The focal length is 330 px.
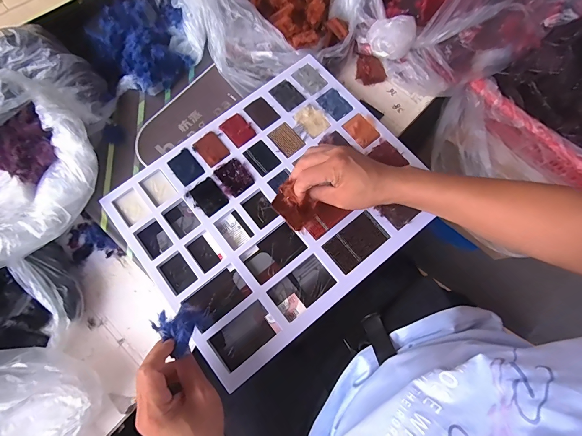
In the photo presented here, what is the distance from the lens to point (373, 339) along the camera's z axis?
42.1cm

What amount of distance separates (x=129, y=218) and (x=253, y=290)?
224mm

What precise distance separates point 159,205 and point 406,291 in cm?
38.4

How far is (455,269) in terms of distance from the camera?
51.15 inches

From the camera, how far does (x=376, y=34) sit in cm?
53.9

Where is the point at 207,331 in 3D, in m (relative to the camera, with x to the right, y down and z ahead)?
(-0.116, 0.158, 0.456)

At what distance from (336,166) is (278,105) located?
21.1 centimetres

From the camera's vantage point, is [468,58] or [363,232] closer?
[363,232]

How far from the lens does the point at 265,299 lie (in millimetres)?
466

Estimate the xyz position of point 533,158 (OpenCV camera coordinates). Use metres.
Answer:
(0.487, -0.120, 0.662)

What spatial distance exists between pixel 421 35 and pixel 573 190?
360 millimetres

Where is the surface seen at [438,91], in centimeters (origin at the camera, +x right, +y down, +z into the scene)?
(27.0, -23.2, 60.3)

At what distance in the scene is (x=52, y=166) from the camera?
0.492 meters

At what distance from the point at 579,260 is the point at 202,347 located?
455 mm

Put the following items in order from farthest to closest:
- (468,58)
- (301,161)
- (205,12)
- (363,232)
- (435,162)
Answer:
(435,162)
(468,58)
(205,12)
(363,232)
(301,161)

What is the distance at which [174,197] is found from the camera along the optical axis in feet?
1.678

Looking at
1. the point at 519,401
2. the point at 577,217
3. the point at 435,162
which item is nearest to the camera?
the point at 519,401

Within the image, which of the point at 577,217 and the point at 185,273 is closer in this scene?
the point at 577,217

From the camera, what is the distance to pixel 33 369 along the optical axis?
1.458 feet

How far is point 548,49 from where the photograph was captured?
1.999 feet

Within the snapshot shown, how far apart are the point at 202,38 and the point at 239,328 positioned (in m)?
0.485

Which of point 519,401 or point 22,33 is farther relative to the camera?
point 22,33

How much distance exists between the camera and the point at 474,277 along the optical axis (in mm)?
1275
